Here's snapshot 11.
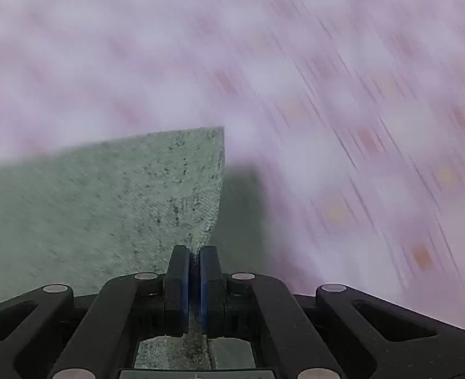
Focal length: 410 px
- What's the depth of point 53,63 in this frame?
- About 35.3 centimetres.
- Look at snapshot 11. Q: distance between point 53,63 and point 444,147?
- About 35.1 centimetres.
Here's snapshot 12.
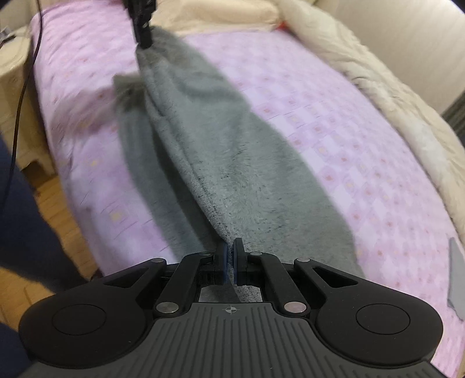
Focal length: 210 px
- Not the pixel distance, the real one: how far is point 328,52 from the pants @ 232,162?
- About 69.0 centimetres.
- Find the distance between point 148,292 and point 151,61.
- About 27.1 centimetres.
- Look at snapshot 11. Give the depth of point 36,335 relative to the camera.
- About 6.8 centimetres.
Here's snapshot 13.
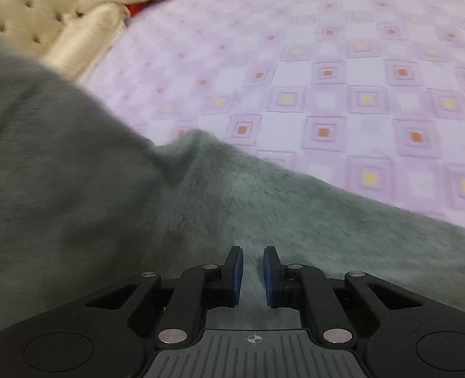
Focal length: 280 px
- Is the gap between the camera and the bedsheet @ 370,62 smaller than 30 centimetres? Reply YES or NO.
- YES.
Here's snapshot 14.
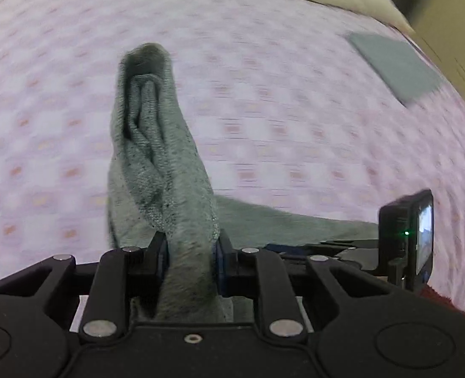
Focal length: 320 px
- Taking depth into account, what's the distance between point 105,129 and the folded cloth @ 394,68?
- About 67.9 centimetres.
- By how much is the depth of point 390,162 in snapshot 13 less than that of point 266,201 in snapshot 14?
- 22.4 centimetres.
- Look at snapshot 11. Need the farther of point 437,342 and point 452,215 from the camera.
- Point 452,215.
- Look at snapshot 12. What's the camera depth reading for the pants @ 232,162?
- About 23.0 centimetres.
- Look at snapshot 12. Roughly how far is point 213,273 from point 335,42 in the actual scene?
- About 84.1 centimetres.
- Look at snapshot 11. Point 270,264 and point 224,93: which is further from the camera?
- Point 224,93.
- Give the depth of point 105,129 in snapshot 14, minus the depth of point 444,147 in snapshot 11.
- 7.6 centimetres.
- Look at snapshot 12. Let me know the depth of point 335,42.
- About 56.4 centimetres.
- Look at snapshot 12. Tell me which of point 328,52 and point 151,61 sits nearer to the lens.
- Point 151,61.
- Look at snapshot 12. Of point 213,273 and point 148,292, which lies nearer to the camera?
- Point 148,292.
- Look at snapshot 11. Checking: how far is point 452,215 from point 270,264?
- About 13.8 centimetres.
